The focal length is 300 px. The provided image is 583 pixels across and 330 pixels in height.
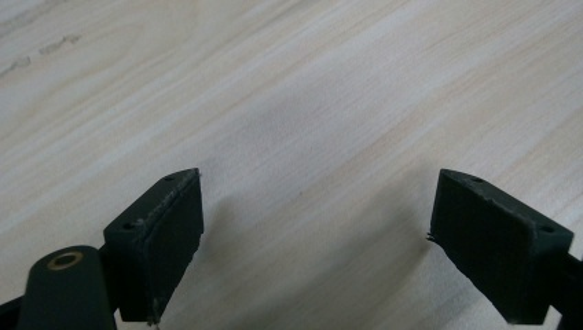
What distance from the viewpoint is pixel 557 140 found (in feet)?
0.385

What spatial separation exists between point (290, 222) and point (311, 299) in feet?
0.090

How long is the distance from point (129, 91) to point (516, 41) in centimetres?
17.1

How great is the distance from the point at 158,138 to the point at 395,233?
0.100 m

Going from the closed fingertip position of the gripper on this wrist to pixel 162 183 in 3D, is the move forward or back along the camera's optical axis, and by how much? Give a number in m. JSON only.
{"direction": "back", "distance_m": 0.032}

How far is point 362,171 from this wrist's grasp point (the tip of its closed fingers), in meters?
0.019

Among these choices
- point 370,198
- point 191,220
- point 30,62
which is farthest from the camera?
point 30,62

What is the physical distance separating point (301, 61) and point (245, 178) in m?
0.057

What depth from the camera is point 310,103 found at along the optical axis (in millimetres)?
124

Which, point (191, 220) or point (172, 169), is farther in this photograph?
point (172, 169)

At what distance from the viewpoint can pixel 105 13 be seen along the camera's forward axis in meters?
0.141

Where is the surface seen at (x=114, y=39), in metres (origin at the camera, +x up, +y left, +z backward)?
(0.058, 0.082, -0.137)

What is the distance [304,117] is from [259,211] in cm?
4.2

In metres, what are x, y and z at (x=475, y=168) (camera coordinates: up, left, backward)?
(-0.001, -0.071, -0.115)

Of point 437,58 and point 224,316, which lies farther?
point 437,58

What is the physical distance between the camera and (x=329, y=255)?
4.24 inches

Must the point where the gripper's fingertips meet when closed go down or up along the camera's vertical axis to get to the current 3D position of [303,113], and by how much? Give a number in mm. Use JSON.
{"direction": "up", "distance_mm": 29}

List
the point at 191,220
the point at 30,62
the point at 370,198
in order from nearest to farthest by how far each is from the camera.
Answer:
the point at 191,220 → the point at 370,198 → the point at 30,62

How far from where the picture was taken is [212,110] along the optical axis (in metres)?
0.125

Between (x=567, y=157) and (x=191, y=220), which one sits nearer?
(x=191, y=220)

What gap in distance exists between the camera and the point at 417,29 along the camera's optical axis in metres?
0.134

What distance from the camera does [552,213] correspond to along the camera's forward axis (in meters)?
0.110

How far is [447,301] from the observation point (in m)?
0.102

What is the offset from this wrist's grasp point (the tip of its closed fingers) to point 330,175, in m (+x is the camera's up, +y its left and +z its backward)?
(0.004, -0.006, -0.002)

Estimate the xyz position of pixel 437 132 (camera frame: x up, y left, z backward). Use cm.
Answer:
(1.3, -5.9, -12.0)

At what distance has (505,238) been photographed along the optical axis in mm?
68

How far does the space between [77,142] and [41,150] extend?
0.015 meters
